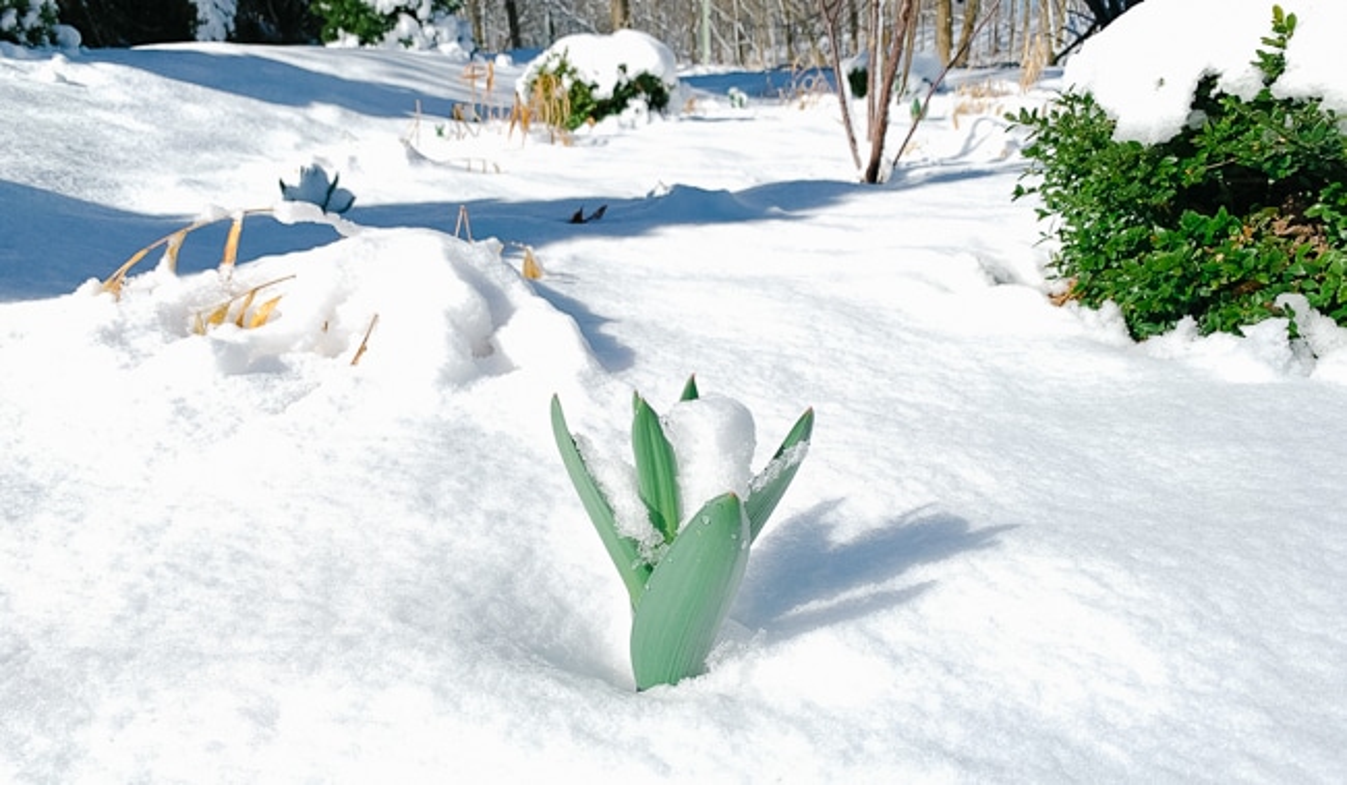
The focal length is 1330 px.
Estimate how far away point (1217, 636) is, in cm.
65.1
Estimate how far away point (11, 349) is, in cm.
91.8
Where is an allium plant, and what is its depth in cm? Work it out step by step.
Pixel: (680, 545)
Opposite edges: (676, 682), (689, 380)
Size in pixels = √((689 - 676)² + (682 - 380)²) = 302 px
Actual size ≈ 13.6 cm
Depth = focal length · actual size / size in pixels = 1330 · 13.6 / 302 = 59.9 cm
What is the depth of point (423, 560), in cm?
71.3
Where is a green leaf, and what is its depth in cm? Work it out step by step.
Pixel: (599, 510)
Opposite edges: (552, 396), (639, 601)
Size in pixels = √((639 - 552)² + (601 - 396)²) = 223 px
Actual size ≈ 10.3 cm
Depth = focal length · actual size / size in pixels = 1330 · 10.3 / 223 = 61.4 cm
